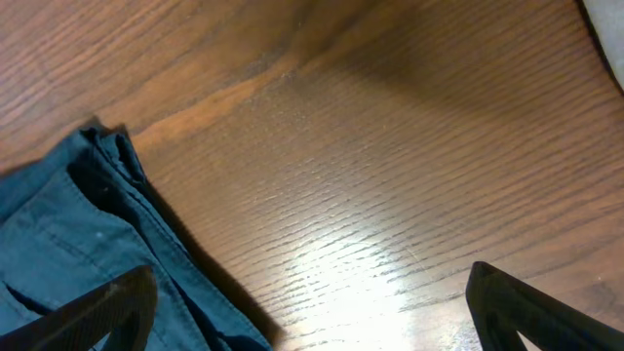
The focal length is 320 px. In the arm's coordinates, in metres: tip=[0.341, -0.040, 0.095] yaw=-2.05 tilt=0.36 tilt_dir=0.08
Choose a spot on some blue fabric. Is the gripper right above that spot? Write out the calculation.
Blue fabric: pixel (85, 229)
Going straight down, the gripper lands at: (343, 208)
Error right in the picture ≈ -0.198 m
Error up in the picture ≈ -0.027 m
Picture right, in the arm's axes = (cos(yaw), sin(yaw)) = (cos(-2.05), sin(-2.05)) = (-0.461, -0.887)
Picture up, in the arm's axes = (-sin(yaw), cos(yaw)) = (0.887, -0.461)
Move = error right * picture right + error up * picture up = -0.198 * (-0.461, -0.887) + (-0.027) * (0.887, -0.461) = (0.067, 0.188) m
Target = tip + move = (0.341, -0.040) + (0.067, 0.188) = (0.408, 0.148) m
Length of the move = sqrt(0.067^2 + 0.188^2) = 0.200 m
Lined up (within 0.02 m)? 0.200 >= 0.02, so no
